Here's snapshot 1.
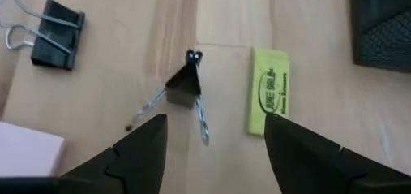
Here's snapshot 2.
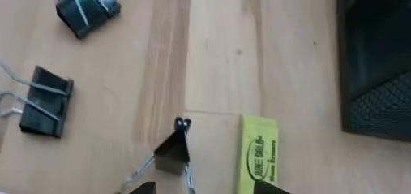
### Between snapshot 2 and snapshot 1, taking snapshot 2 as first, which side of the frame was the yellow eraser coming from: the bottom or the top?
the bottom

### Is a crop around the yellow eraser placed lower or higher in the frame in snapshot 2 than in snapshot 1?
lower

